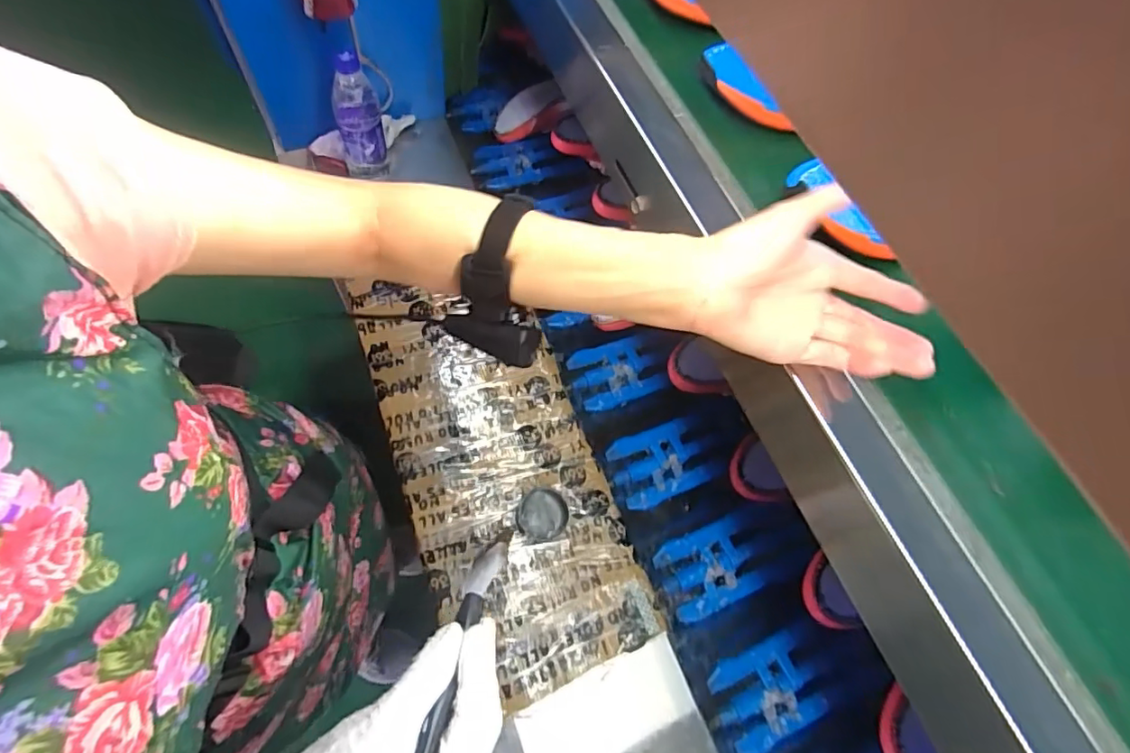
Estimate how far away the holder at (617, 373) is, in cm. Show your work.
Edges: (569, 388), (666, 359)
True span ≈ 14.8 cm
Apparent span = sqrt((666 - 569)^2 + (388 - 359)^2) = 101 px
Focal length ≈ 550 px
Distance from the camera = focal length * true span / apparent span = 550 * 14.8 / 101 = 80.6 cm
